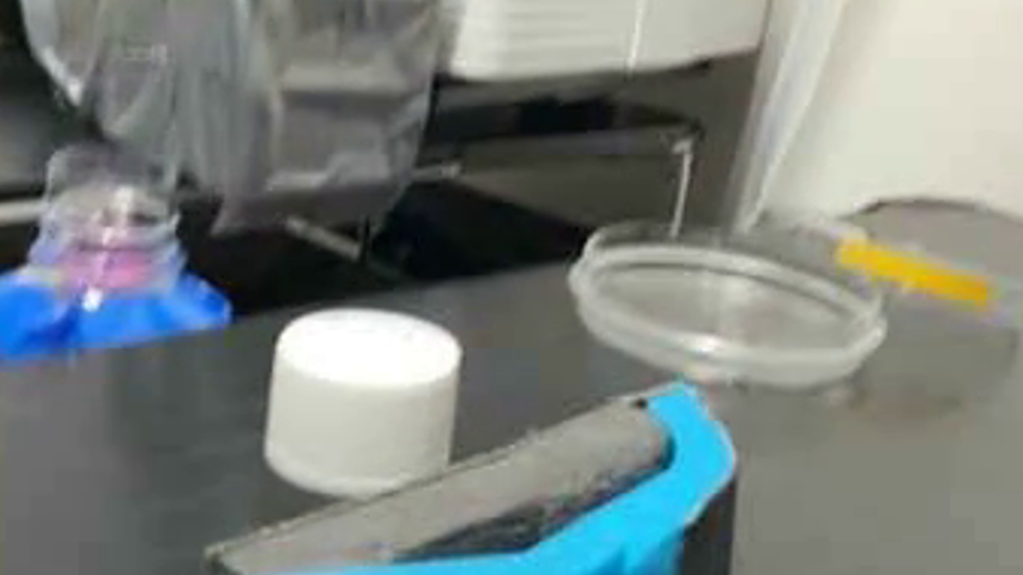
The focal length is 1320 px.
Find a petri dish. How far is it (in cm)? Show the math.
Pixel: (703, 304)
Endpoints: (578, 295), (885, 318)
Apparent size = sqrt((885 - 578)**2 + (318 - 295)**2) = 308 px
Actual size ~ 9.1 cm
Distance from the camera = focal length * actual size / apparent size = 1320 * 9.1 / 308 = 39.0 cm
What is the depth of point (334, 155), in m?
0.492
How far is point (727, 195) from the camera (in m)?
0.848
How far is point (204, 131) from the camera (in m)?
0.469
